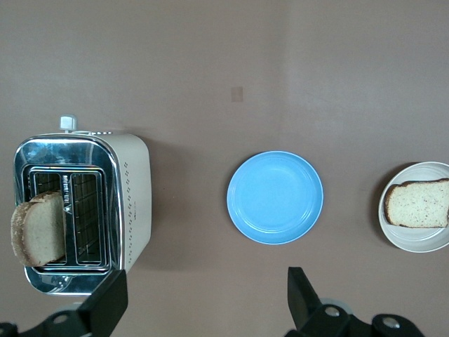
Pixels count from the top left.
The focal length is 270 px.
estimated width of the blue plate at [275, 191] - 198 mm
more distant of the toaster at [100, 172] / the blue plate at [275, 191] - The blue plate
